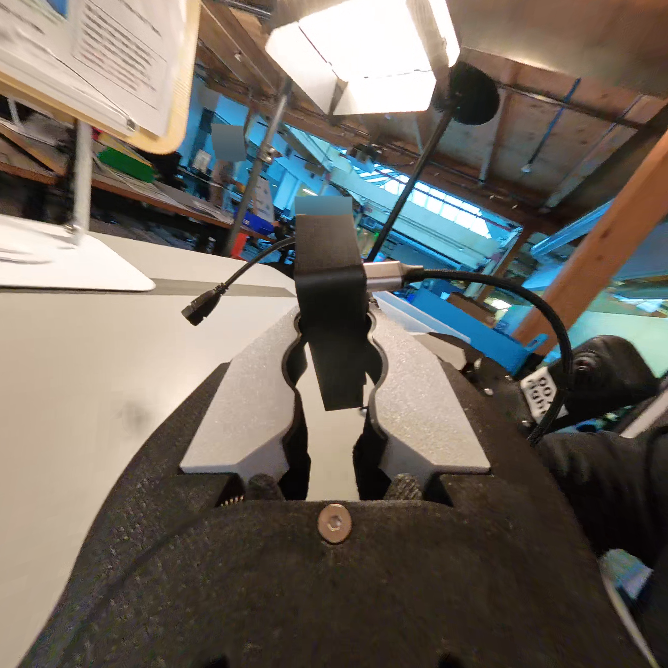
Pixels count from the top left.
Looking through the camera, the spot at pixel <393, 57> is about 0.49 metres away.
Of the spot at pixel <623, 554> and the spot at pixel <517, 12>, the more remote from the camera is the spot at pixel <517, 12>.
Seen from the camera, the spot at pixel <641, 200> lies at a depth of 1.33 metres.
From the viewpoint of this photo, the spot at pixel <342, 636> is 0.04 metres away.
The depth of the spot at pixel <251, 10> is 3.42 metres.
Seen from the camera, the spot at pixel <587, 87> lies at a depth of 2.73 metres.
